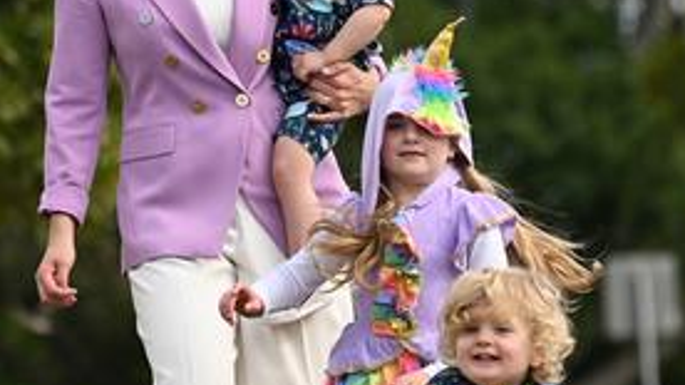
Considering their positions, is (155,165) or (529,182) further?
(529,182)

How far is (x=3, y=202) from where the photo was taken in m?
20.4

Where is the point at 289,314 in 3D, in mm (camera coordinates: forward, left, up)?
(7249, 127, -289)

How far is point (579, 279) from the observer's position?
22.9 feet

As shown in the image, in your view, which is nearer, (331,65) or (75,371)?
(331,65)

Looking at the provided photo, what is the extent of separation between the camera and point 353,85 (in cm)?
736

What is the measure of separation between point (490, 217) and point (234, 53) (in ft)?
2.58

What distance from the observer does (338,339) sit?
733 cm

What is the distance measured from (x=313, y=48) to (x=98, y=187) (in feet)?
40.5

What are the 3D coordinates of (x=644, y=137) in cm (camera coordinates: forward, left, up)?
(3973, -391, 71)

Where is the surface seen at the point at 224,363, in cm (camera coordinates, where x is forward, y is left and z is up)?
(716, 28, -40)

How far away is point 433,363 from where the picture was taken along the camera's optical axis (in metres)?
7.13

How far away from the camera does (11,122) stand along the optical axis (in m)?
19.3

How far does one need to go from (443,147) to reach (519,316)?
2.42 ft

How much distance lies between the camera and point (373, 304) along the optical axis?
711 centimetres

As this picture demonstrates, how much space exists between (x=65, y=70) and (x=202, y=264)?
616 millimetres

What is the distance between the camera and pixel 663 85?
27.5m

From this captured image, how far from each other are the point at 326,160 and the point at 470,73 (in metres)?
32.5

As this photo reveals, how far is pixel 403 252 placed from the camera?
7045mm

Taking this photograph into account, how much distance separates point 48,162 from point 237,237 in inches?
19.7

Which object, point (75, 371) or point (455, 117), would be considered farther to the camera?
point (75, 371)
